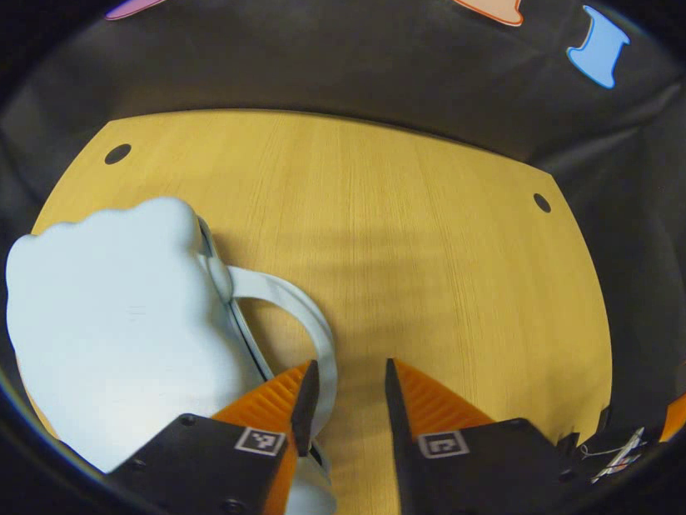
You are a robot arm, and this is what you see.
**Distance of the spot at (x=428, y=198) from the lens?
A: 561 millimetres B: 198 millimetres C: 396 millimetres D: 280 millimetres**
C

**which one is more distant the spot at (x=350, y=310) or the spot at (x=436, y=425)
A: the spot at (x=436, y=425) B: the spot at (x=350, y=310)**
B

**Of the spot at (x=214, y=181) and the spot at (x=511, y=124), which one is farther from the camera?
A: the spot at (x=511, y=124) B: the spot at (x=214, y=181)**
A

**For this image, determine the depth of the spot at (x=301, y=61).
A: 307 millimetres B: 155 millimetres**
A

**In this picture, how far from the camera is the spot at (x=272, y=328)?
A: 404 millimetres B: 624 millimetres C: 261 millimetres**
C

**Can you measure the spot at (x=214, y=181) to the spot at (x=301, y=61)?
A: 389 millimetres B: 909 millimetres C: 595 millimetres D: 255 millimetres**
D

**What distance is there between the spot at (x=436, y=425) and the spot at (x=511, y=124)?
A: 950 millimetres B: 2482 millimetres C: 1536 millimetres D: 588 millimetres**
D

